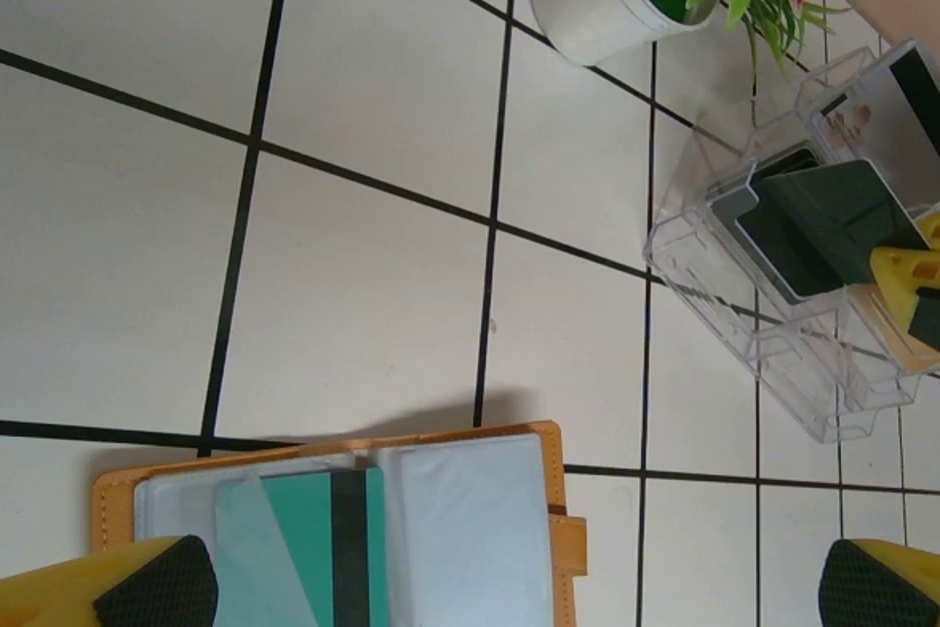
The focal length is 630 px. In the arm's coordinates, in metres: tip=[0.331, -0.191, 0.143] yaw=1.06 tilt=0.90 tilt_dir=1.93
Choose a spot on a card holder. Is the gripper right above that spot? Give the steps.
Card holder: pixel (456, 573)
Where the gripper would land: (255, 508)
Offset right in the picture ≈ 0.068 m
Offset up in the picture ≈ -0.025 m
Picture right, in the arm's axes = (cos(yaw), sin(yaw)) = (cos(1.06), sin(1.06)) = (0.489, 0.872)
Picture up, in the arm's axes = (-sin(yaw), cos(yaw)) = (-0.872, 0.489)
Move = offset right × picture right + offset up × picture up = 0.068 × (0.489, 0.872) + (-0.025) × (-0.872, 0.489) = (0.055, 0.047) m
Target = tip + move = (0.331, -0.191) + (0.055, 0.047) = (0.386, -0.144) m
Distance to move = √(0.055² + 0.047²) = 0.072 m
Lined up (within 0.02 m)? 0.072 ≥ 0.02, so no
